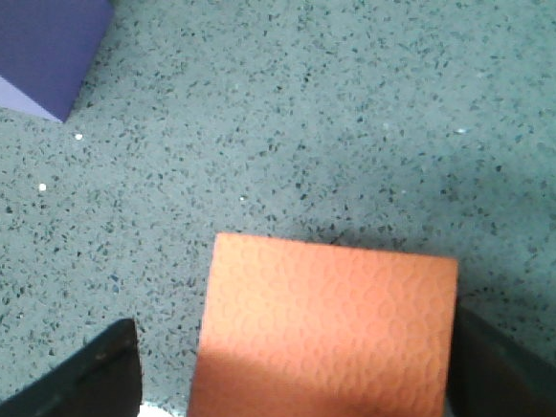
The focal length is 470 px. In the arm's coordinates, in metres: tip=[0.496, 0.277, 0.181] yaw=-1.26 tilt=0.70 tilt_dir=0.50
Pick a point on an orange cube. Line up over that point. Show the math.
Orange cube: pixel (322, 343)
Where the gripper would land: (294, 347)
Error right in the picture ≈ 0.008 m
Error up in the picture ≈ 0.001 m
Picture right, in the arm's axes = (cos(yaw), sin(yaw)) = (cos(-1.26), sin(-1.26)) = (0.306, -0.952)
Picture up, in the arm's axes = (-sin(yaw), cos(yaw)) = (0.952, 0.306)
Move = error right × picture right + error up × picture up = 0.008 × (0.306, -0.952) + 0.001 × (0.952, 0.306) = (0.003, -0.007) m
New position = tip + move = (0.496, 0.277) + (0.003, -0.007) = (0.499, 0.270) m
Distance to move = √(0.003² + (-0.007)²) = 0.008 m
Lined up before the move (within 0.02 m)? 0.008 < 0.02, so yes
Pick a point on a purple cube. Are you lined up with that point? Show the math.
Purple cube: pixel (36, 48)
Where the gripper would land: (294, 347)
Error right in the picture ≈ -0.097 m
Error up in the picture ≈ 0.113 m
Picture right, in the arm's axes = (cos(yaw), sin(yaw)) = (cos(-1.26), sin(-1.26)) = (0.306, -0.952)
Picture up, in the arm's axes = (-sin(yaw), cos(yaw)) = (0.952, 0.306)
Move = error right × picture right + error up × picture up = -0.097 × (0.306, -0.952) + 0.113 × (0.952, 0.306) = (0.078, 0.127) m
New position = tip + move = (0.496, 0.277) + (0.078, 0.127) = (0.574, 0.404) m
Distance to move = √(0.078² + 0.127²) = 0.149 m
Lined up (within 0.02 m)? 0.149 ≥ 0.02, so no
